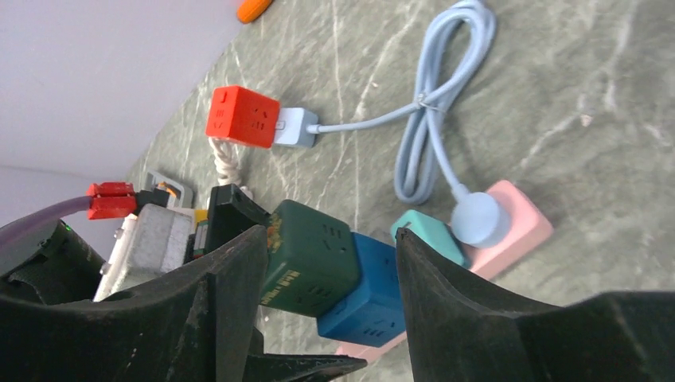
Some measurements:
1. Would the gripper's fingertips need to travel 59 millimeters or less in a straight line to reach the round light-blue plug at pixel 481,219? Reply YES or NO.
NO.
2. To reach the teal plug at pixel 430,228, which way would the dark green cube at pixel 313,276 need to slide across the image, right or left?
right
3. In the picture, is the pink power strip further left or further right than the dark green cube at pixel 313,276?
right
